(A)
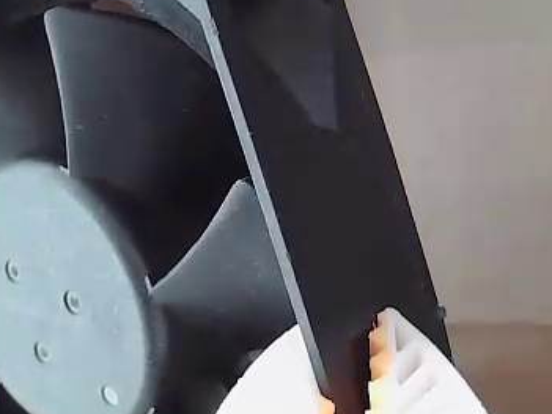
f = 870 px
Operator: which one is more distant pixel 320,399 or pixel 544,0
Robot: Pixel 544,0.
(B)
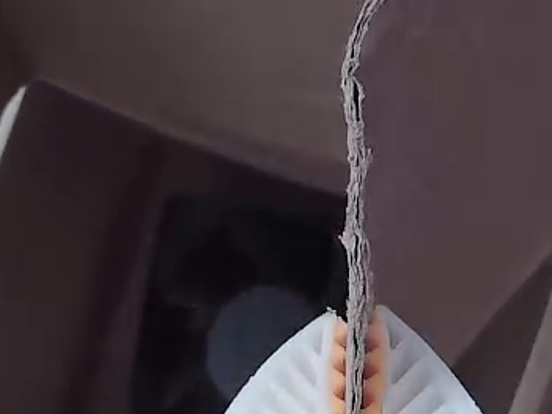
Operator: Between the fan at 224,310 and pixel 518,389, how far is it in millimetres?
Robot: 139 millimeters.
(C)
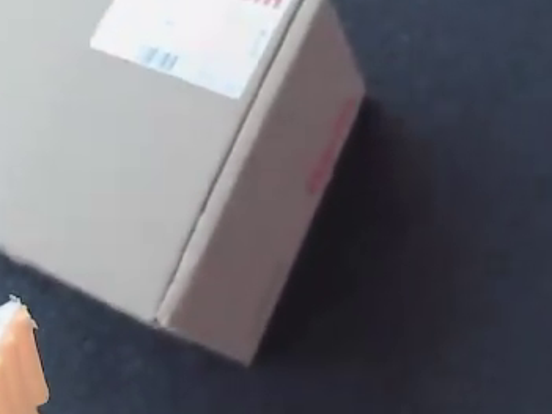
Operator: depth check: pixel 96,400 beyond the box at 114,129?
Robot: Yes.
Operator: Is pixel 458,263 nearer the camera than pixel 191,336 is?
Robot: No.
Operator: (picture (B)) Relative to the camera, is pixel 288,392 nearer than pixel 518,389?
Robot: Yes.
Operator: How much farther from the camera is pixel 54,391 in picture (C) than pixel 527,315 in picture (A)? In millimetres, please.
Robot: 173 millimeters.
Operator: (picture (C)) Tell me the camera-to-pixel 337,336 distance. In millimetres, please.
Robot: 350 millimeters.
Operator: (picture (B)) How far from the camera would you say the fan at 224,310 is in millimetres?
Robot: 304 millimeters.
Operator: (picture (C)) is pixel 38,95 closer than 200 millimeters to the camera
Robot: No.
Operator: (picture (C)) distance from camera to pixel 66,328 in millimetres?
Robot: 385 millimeters.
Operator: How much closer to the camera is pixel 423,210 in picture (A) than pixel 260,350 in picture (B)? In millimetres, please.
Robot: 83 millimeters.
